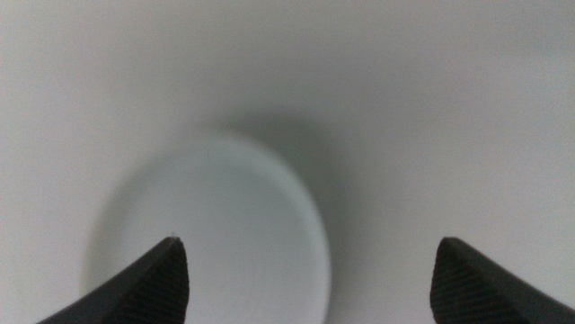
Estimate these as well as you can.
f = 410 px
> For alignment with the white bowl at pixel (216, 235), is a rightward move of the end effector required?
Nope
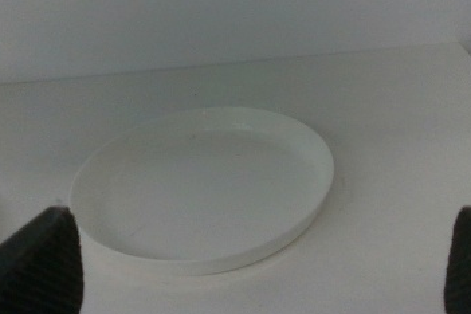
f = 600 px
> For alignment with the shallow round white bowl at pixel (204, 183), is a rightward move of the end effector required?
Nope
